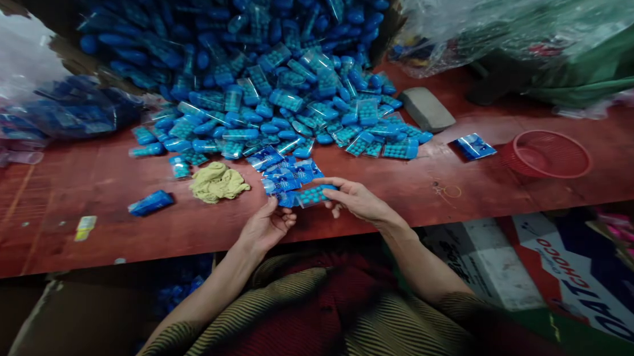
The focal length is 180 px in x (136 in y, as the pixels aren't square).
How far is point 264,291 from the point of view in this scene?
256mm

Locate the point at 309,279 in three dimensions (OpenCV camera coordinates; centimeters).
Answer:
(-1.3, 20.4, 28.1)

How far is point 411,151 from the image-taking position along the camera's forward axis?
403 mm

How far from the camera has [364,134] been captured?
39.8cm

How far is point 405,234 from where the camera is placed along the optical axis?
0.27 meters

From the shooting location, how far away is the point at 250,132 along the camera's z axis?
0.36 m

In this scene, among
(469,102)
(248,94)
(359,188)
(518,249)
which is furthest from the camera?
(518,249)

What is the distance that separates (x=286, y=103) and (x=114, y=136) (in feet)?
1.47

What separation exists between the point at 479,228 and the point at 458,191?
23.46 inches

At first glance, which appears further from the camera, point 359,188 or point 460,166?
point 460,166

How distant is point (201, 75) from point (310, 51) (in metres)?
0.24

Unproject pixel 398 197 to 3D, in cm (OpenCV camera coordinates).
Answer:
(16.8, 5.3, 39.0)

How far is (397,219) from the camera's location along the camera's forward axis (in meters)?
0.27

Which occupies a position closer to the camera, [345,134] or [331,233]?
[331,233]

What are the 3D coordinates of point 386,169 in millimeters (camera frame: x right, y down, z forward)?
(151, -25, 406)

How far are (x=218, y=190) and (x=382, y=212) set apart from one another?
302mm

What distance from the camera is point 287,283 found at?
0.28 meters

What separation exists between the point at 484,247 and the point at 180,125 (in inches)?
45.32

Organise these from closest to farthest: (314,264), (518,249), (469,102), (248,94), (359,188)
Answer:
1. (359,188)
2. (314,264)
3. (248,94)
4. (469,102)
5. (518,249)

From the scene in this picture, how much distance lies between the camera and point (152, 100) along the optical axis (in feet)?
1.37

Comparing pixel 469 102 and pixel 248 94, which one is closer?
pixel 248 94

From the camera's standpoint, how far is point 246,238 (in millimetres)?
268

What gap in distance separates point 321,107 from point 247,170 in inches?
9.71
